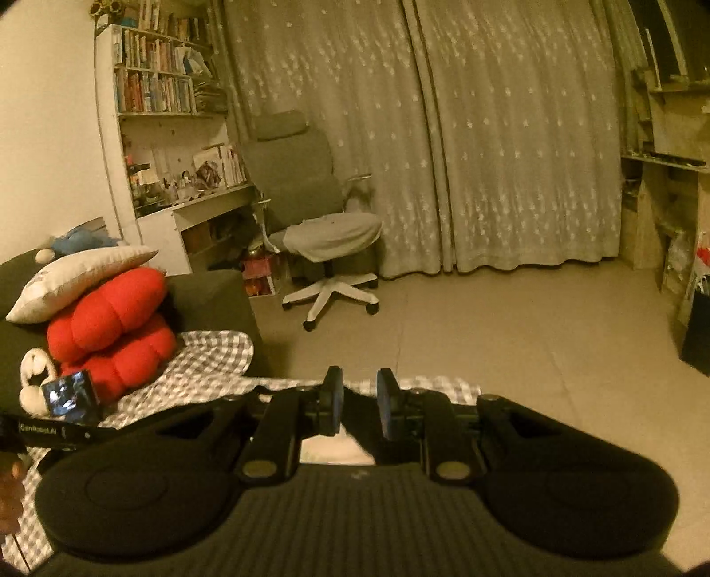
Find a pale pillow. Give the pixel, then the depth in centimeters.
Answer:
(80, 278), 54.9 centimeters

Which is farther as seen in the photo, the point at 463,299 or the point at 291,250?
the point at 463,299

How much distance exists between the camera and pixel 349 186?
5.798ft

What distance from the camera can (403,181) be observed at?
1759mm

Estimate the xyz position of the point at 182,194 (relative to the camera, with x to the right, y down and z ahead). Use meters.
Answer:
(-0.969, -0.556, 1.606)

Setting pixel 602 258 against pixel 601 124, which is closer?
pixel 601 124

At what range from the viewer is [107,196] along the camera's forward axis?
3.782 ft

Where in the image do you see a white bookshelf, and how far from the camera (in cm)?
[155,89], 124.5 cm

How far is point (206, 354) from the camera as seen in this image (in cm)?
75.0

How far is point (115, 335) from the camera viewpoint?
1.923 feet

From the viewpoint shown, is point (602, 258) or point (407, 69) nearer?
point (407, 69)

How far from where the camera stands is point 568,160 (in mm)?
1466

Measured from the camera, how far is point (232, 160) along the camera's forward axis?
1.86 meters

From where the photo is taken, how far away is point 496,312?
1456 millimetres

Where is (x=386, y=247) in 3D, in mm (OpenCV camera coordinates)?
(178, -270, 1911)

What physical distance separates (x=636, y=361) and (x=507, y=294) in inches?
30.74

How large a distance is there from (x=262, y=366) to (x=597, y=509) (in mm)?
1012

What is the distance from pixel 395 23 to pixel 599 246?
1.75m

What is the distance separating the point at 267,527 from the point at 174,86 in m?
2.05

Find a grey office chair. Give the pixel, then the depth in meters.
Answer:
(311, 213), 1.725 meters
